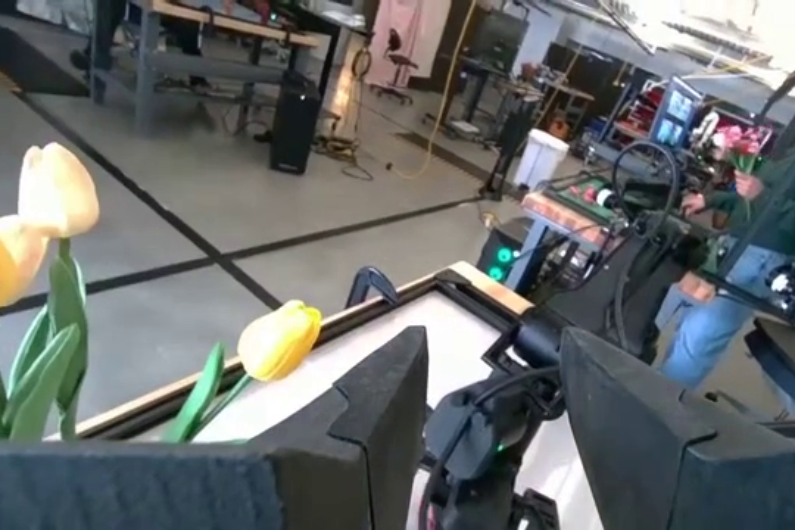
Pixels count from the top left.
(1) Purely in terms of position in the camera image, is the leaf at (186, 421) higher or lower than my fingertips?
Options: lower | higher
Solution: lower
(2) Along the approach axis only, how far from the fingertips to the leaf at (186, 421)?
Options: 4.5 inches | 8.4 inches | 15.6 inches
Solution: 4.5 inches
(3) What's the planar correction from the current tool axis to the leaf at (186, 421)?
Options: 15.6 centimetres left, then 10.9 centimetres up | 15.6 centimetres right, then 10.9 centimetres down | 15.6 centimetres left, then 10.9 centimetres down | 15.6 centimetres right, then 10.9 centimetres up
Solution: 15.6 centimetres left, then 10.9 centimetres down
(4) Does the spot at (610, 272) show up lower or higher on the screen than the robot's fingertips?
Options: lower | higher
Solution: higher
